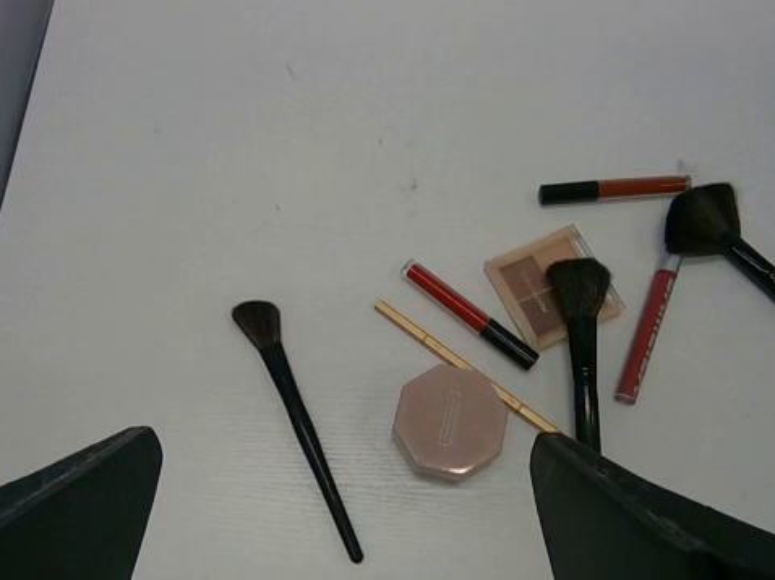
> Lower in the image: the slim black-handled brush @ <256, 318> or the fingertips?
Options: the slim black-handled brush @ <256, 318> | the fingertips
the fingertips
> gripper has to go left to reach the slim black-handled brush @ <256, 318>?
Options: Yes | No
Yes
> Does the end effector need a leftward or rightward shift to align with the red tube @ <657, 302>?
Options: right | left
right
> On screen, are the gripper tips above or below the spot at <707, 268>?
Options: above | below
below
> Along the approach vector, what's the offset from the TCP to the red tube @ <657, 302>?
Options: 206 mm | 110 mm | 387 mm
206 mm
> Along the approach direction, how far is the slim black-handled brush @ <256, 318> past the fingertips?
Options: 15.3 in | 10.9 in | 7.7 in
7.7 in
